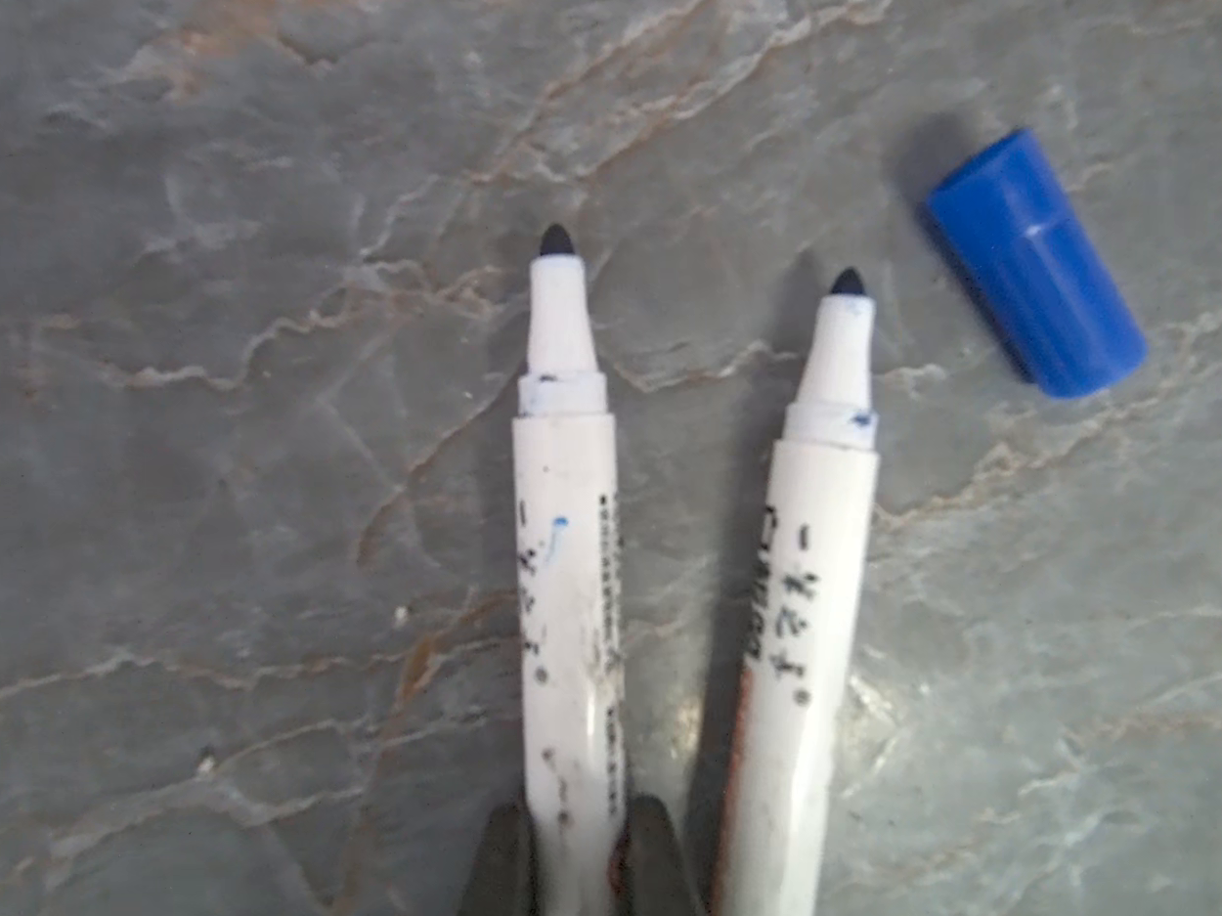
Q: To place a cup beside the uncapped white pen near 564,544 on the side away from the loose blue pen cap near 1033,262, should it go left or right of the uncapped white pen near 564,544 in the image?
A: Left
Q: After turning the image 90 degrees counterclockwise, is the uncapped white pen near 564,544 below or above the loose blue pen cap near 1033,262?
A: Below
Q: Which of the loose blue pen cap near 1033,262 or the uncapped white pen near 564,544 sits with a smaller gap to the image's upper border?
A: The loose blue pen cap
